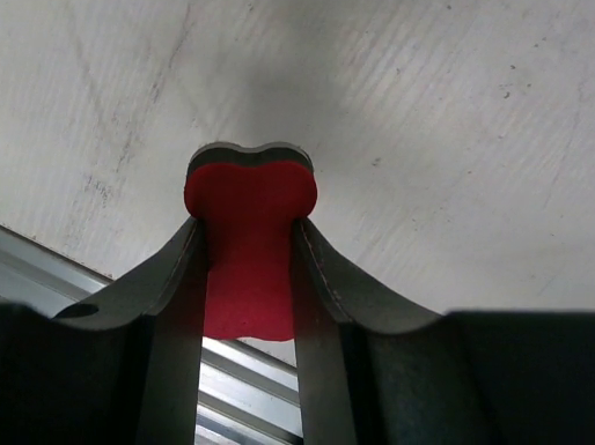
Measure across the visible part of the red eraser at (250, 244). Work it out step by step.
Actual size ≈ 6.5 cm
Edge pixels: (250, 149), (250, 338)
Size in pixels = 338 - 149 = 189 px
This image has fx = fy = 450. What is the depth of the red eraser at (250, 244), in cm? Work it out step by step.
Depth = focal length · actual size / size in pixels = 450 · 6.5 / 189 = 15.5 cm
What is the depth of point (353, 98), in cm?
20.1
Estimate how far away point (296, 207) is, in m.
0.139
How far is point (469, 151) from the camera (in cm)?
20.3
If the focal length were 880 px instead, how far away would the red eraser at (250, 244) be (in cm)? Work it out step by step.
Depth = focal length · actual size / size in pixels = 880 · 6.5 / 189 = 30.3 cm
